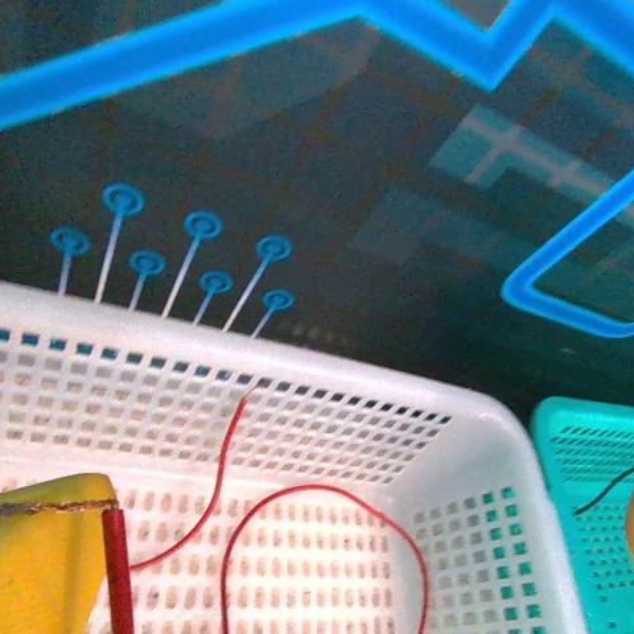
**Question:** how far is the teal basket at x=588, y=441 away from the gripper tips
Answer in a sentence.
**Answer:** The teal basket at x=588, y=441 sits 351 mm from the gripper's fingertips.

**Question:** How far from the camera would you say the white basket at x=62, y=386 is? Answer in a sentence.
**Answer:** Relative to the camera, the white basket at x=62, y=386 sits at a depth of 237 mm.

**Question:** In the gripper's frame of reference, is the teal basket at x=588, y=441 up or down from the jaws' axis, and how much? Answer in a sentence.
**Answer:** In the gripper's frame, the vertical correction needed to align with the teal basket at x=588, y=441 is 191 mm down.

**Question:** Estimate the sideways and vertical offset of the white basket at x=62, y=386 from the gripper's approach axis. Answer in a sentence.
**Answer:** To center the white basket at x=62, y=386 on the tool axis, the gripper moves 143 mm to the left and 64 mm down.

